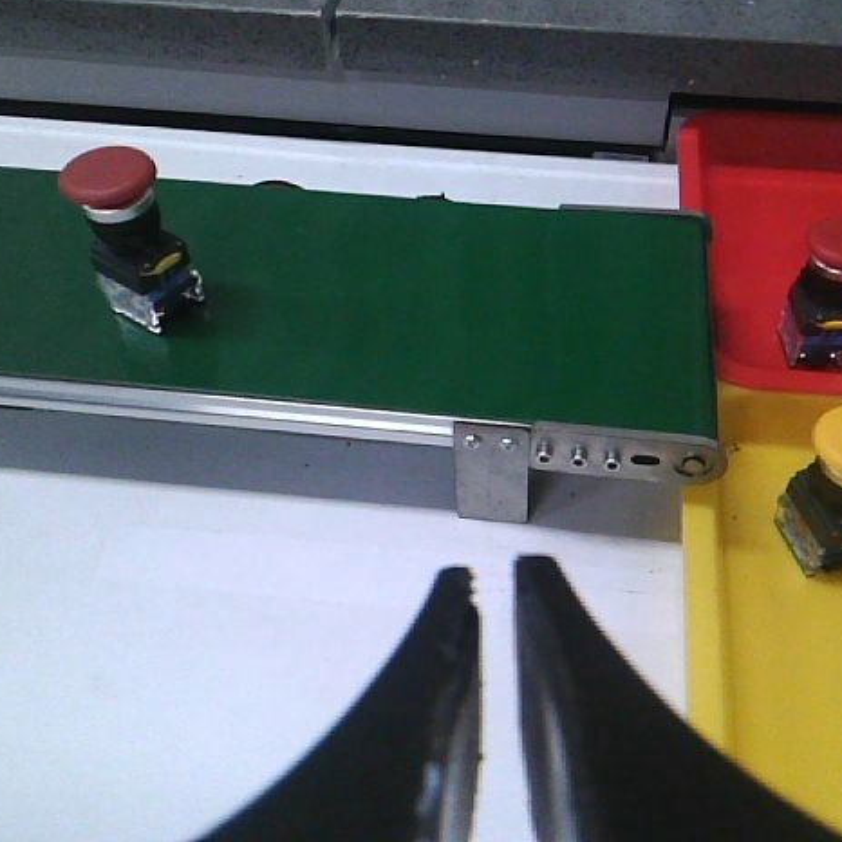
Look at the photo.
**Question:** If I push the red button @ (109, 177) from its right side, will it move toward the centre or away from the centre of the photo?
**Answer:** away from the centre

**Question:** Would the red button @ (109, 177) be cut away before the middle if you cropped the photo bit by bit from its left side?
**Answer:** yes

